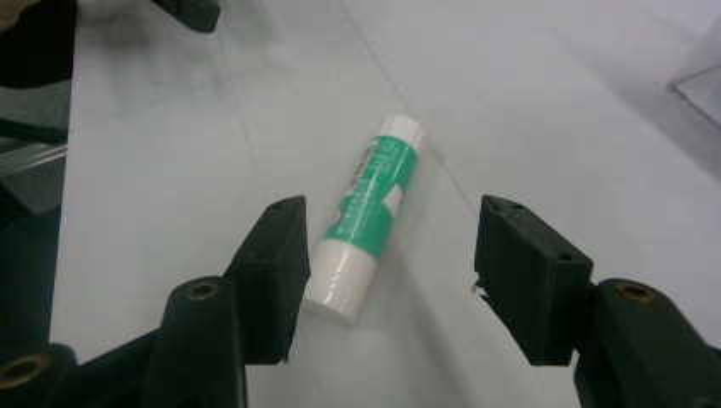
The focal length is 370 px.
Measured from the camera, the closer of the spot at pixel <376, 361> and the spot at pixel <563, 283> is the spot at pixel <563, 283>.
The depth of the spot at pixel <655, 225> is 16 centimetres.
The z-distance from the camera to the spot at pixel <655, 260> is 15 centimetres.
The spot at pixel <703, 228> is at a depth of 16 centimetres.
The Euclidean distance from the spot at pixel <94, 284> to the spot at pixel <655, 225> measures 26 centimetres.
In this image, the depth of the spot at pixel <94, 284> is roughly 18 centimetres.
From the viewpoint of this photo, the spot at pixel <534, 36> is 23 centimetres away.
